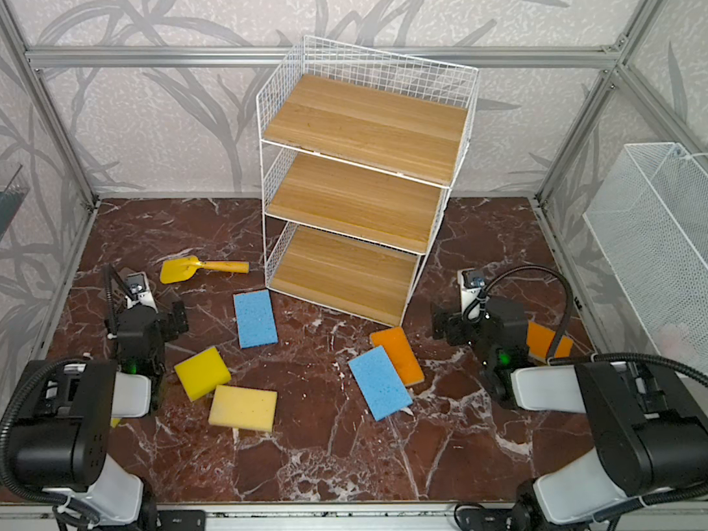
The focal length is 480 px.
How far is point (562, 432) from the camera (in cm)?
86.4
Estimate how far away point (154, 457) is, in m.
0.835
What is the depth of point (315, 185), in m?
0.908
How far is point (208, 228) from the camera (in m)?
1.177
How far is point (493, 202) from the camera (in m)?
1.235
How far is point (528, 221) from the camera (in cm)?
119.5
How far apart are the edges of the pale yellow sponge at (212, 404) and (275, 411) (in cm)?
11.8
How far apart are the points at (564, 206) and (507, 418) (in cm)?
61.1
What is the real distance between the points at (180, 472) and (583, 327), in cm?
85.1
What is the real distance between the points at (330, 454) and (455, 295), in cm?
44.1
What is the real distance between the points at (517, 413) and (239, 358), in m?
0.534
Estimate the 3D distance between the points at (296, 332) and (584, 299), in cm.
67.3
